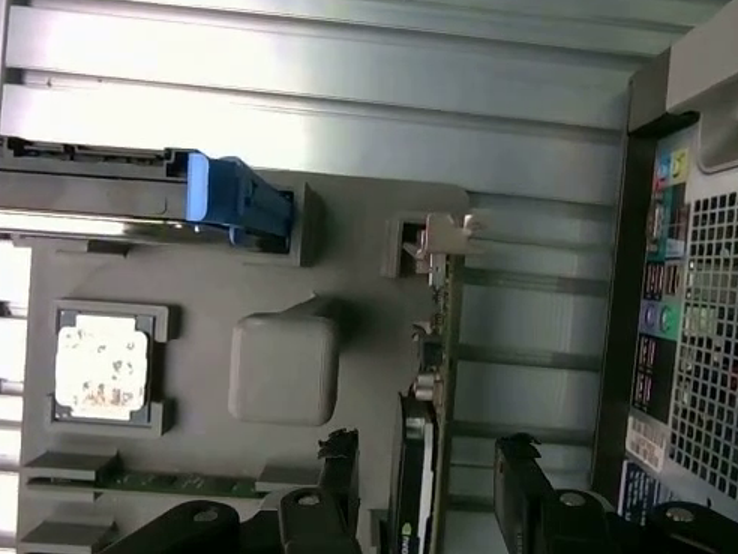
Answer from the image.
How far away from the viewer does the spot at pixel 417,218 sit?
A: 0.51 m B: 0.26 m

B: 0.26 m

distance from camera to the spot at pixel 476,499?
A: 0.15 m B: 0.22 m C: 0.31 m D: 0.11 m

C: 0.31 m

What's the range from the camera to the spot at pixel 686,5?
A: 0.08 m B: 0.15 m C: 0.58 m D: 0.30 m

D: 0.30 m

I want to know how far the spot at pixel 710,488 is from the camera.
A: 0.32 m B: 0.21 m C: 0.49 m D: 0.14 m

B: 0.21 m

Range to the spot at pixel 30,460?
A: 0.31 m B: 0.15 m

A: 0.31 m

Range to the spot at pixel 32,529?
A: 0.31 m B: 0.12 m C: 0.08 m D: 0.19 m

A: 0.31 m

